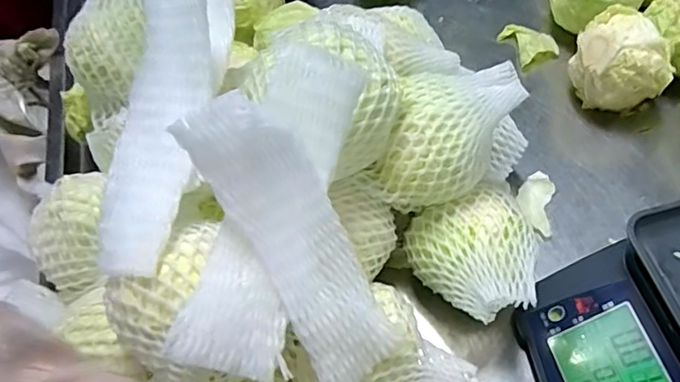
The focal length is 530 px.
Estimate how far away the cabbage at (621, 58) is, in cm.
68.9
